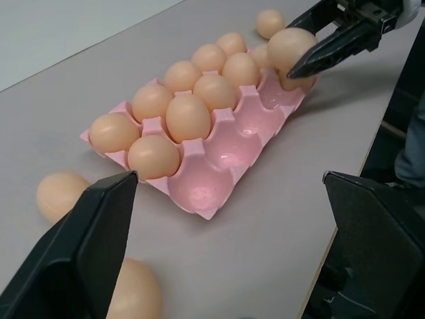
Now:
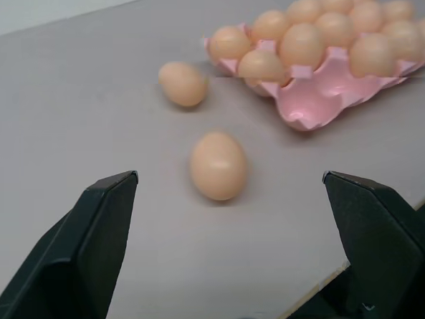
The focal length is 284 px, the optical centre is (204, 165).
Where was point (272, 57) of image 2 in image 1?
[160, 141]
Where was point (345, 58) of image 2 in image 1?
[231, 118]
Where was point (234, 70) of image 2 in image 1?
[123, 164]
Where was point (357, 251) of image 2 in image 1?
on the gripper
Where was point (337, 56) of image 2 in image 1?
[224, 119]
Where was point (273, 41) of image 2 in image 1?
[158, 118]
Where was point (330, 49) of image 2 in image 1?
[215, 112]
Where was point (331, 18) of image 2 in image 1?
[208, 81]
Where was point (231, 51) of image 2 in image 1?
[116, 141]
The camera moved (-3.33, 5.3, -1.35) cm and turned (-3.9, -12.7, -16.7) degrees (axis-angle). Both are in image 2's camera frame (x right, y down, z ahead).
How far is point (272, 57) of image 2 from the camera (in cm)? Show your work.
Match in image 1: (160, 141)
Lens distortion: small
Without the rotation = (160, 141) rotated by (3.9, 12.7, 16.7) degrees = (234, 119)
Parallax in y = 119 - 57 = 62 px
Pixels from centre = 119 - 165 = -46 px
Depth = (focal length * move down - pixels from centre * move ahead) / parallax = (284 * 5.3 - (-46) * (-1.35)) / 62 = (1505.2 - 62.1) / 62 = 1443.1 / 62 = 23.3 cm
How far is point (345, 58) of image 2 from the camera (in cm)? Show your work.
Match in image 1: (231, 118)
Lens distortion: small
Without the rotation = (231, 118) rotated by (3.9, 12.7, 16.7) degrees = (313, 115)
Parallax in y = 115 - 58 = 57 px
Pixels from centre = 115 - 165 = -50 px
Depth = (focal length * move down - pixels from centre * move ahead) / parallax = (284 * 5.3 - (-50) * (-1.35)) / 57 = (1505.2 - 67.5) / 57 = 1437.7 / 57 = 25.2 cm
